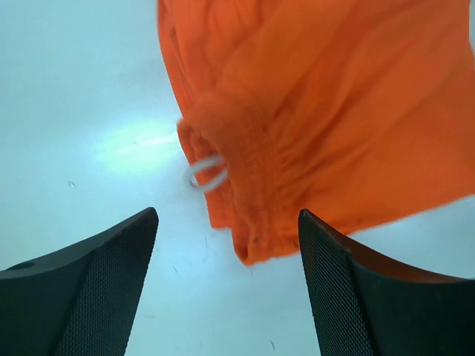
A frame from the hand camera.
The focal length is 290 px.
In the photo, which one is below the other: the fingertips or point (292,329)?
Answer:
Point (292,329).
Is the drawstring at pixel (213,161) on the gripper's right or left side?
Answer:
Left.
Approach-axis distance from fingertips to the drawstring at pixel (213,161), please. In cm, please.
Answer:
~9.9 centimeters.
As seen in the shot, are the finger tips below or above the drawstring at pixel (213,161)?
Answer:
Below.
